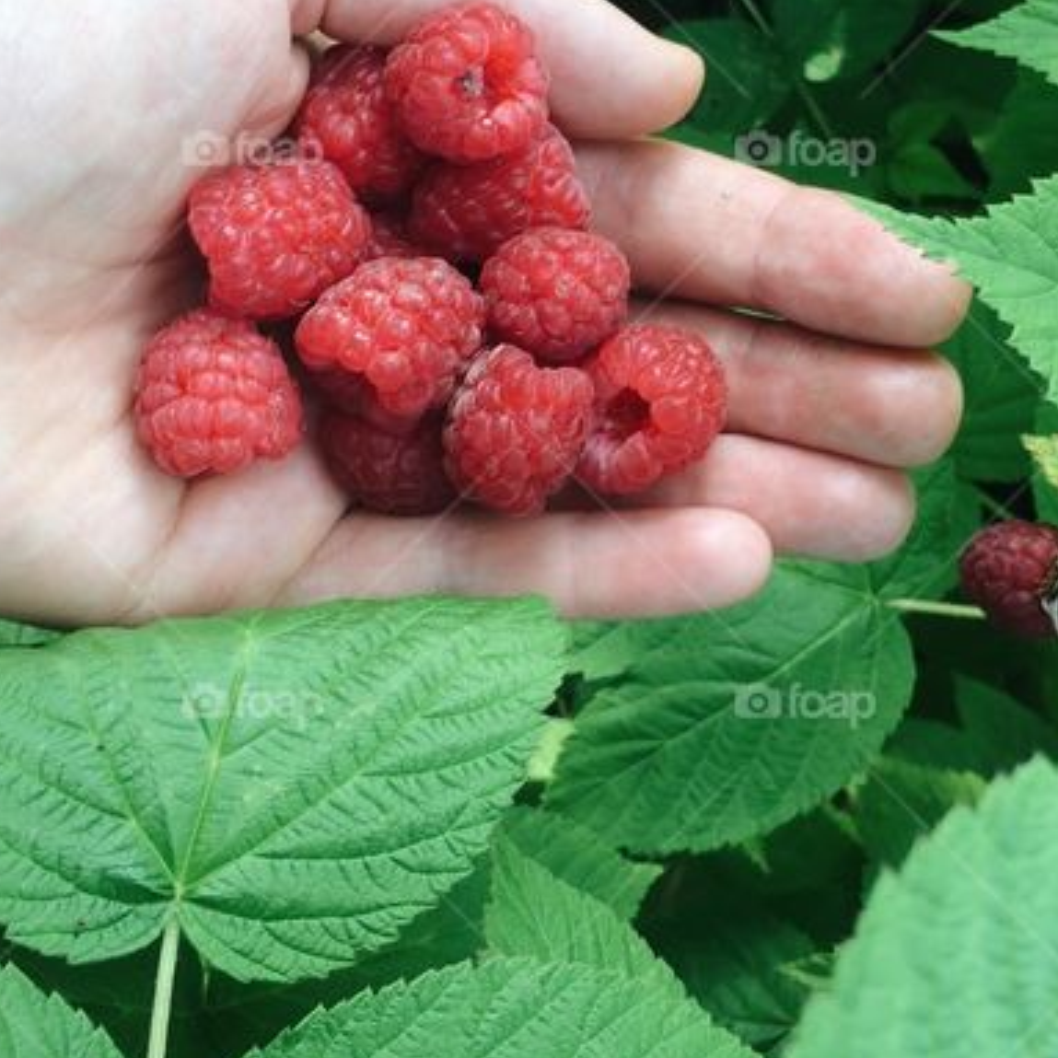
Quick one: point column 631, row 490 or the plant stem near column 161, row 1017, which is farther out from the camera? -> point column 631, row 490
Find out if the green leaf near column 233, row 777 is farther than 24 cm from the camera -> yes
From this vantage point, how far off is the raspberry near column 274, row 236 (centimeters)? -> ~51.0 cm
What distance is point column 366, row 150 from the camera at (centimeters)? -> ~54.0 cm
I'm checking: point column 142, row 581 further than 100 cm from the camera? -> no
So how far away from us is point column 799, row 595 in this picture (centimeters)? -> ~53.2 cm
how far away is the plant stem near column 161, row 1017 from the green leaf near column 233, row 777
Report lengths in centimeters. -> ~3.2 cm
Taking depth into account, what's the distance between point column 631, row 490 and the raspberry near column 274, row 236 (centimeters)? -> ~7.2 cm
